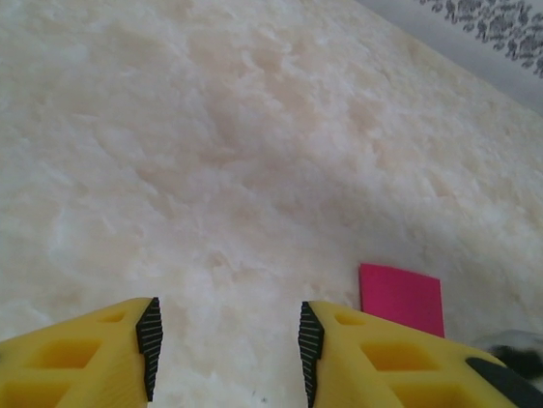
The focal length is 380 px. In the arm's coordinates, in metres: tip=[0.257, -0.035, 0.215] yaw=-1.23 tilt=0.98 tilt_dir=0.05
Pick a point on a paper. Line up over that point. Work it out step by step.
Paper: pixel (400, 299)
Going straight down, the gripper lands at: (115, 349)
Gap right in the picture ~ 0.261 m
Gap up in the picture ~ 0.048 m
Picture right, in the arm's axes = (cos(yaw), sin(yaw)) = (cos(-1.23), sin(-1.23)) = (0.334, -0.942)
Picture up, in the arm's axes = (-sin(yaw), cos(yaw)) = (0.942, 0.334)
Move = gap right * picture right + gap up * picture up = 0.261 * (0.334, -0.942) + 0.048 * (0.942, 0.334) = (0.132, -0.230) m
Goal = tip + move = (0.257, -0.035) + (0.132, -0.230) = (0.389, -0.265) m
Distance to move = sqrt(0.132**2 + (-0.230)**2) = 0.265 m
Lined up to begin with (within 0.02 m)? 0.265 >= 0.02, so no
